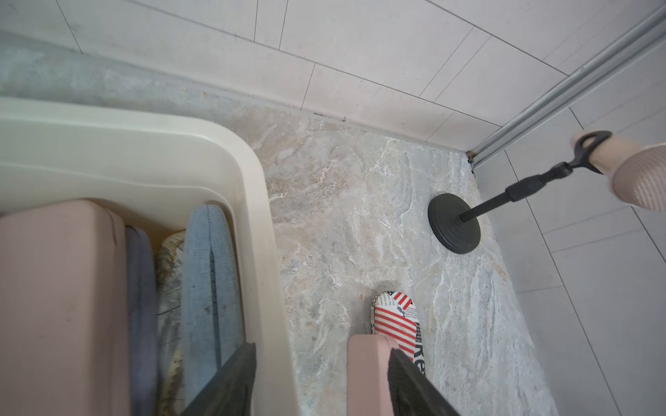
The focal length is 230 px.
Tell me whether the jaws would still fall short of the storage bin seen at (146, 163) once pushed 10cm along their axis. Answer: no
Is the storage bin seen at (146, 163) sitting left or right of the fingertips? Answer: Should be left.
Teleop question: on the wrist feed, do I drive up or down to aim at the storage bin seen at (146, 163)? Answer: That's a move up.
